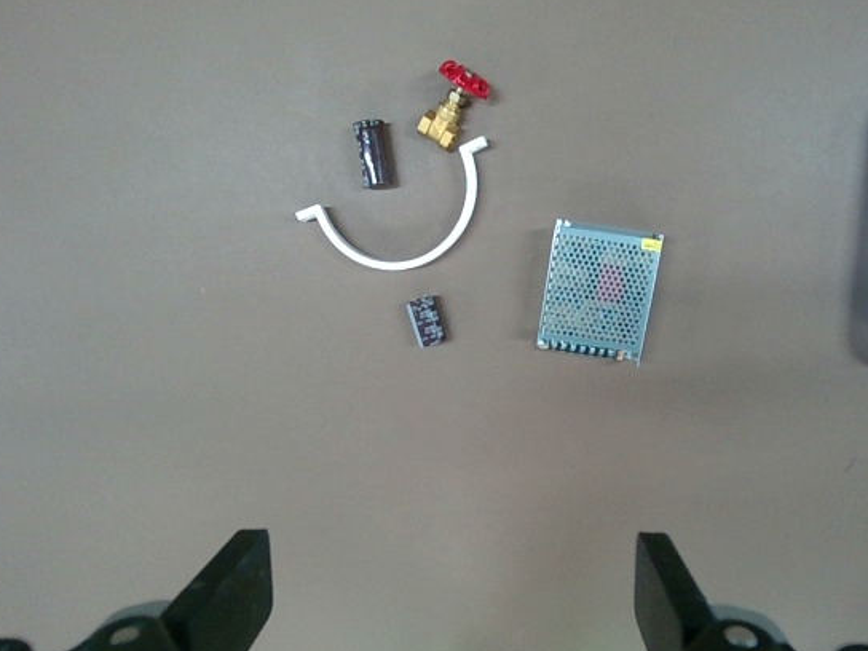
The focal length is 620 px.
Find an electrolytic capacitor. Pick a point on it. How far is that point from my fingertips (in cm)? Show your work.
Where the fingertips would meet: at (452, 566), depth ≈ 16.4 cm
Electrolytic capacitor: at (370, 133), depth ≈ 58.3 cm
Ahead = object depth − fingertip depth = 58.3 − 16.4 = 41.9 cm
Right of the fingertips ≈ -10.4 cm
Down from the fingertips ≈ -25.0 cm
Straight-line distance = √(ahead² + right² + down²) = √(41.9² + (-10.4)² + (-25.0)²) = 49.9 cm
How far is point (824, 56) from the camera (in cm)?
57.6
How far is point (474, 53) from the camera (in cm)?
58.9
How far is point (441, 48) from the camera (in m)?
0.589
